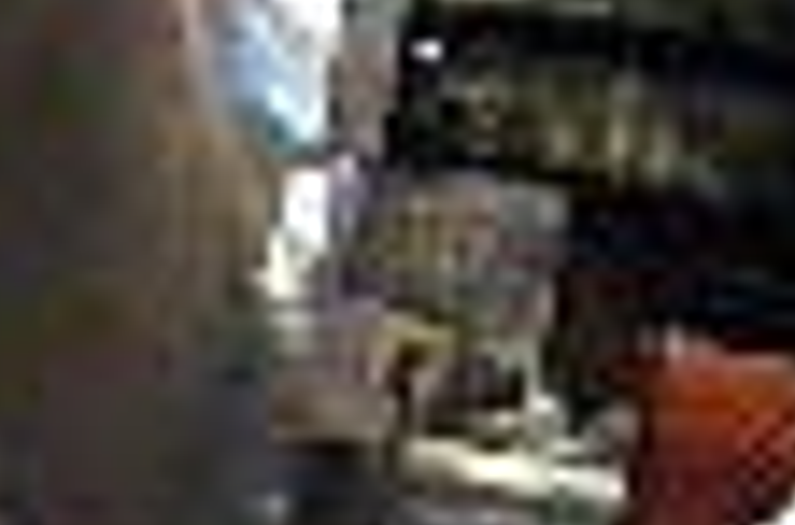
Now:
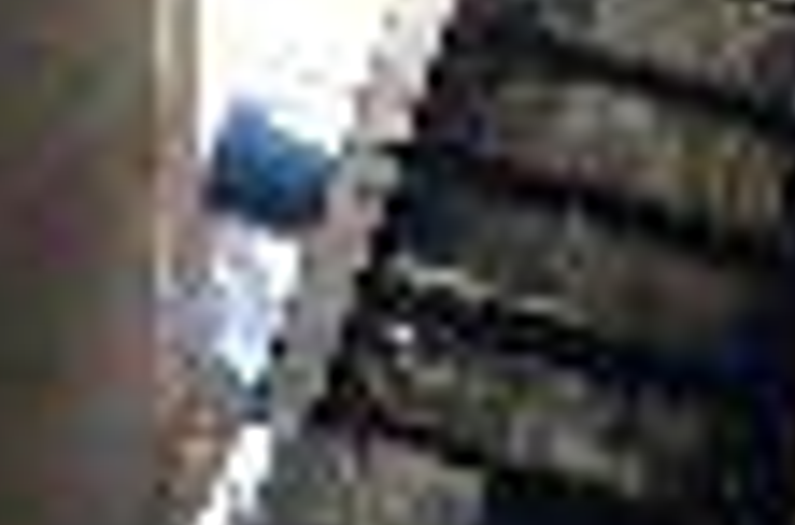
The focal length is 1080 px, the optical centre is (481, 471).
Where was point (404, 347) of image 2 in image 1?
[455, 68]
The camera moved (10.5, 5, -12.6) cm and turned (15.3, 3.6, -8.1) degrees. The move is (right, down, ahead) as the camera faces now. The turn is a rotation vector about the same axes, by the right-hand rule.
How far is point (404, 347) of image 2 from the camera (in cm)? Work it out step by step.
Match in image 1: (455, 68)
Lens distortion: too large to triangulate
Depth by eye ≈ 401.2 cm
